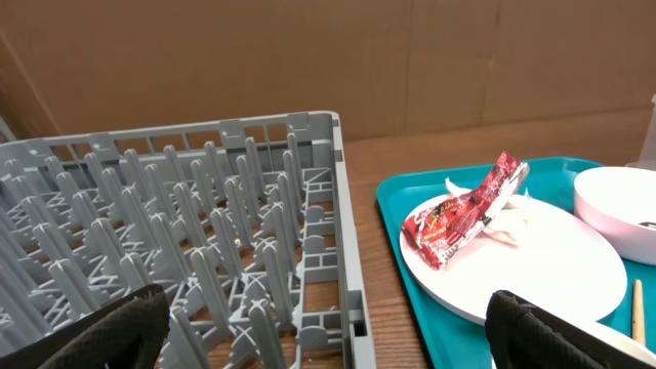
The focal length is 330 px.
Prompt: How must the bowl near (613, 189) translate in the camera frame (left/right, up/down, forward/back) to arrive where the red crinkled wrapper near (436, 230) is? (in meters) Count right and down and forward as positive.
Response: [-0.200, +0.040, -0.026]

Prompt: Assuming the bowl near (613, 189) stays put, should the plate near (561, 271) be carried down or up in the picture to reach it?
Response: up

Prompt: Which way do you shift the gripper sideways to widen the gap between it and the plate near (561, 271)?
Response: left

